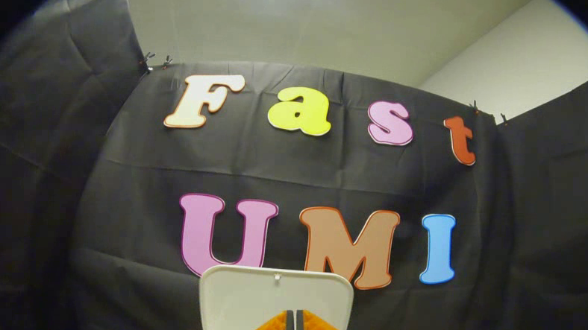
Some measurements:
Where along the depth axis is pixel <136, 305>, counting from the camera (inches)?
About 20.0 in from the camera.
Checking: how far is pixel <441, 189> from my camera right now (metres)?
Roughly 0.723 m.
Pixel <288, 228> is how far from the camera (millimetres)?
That's 650 mm.
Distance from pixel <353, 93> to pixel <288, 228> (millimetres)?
Estimated: 622 mm.
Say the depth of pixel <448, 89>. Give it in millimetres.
Depth: 1542 mm.
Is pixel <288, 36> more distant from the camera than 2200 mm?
No.
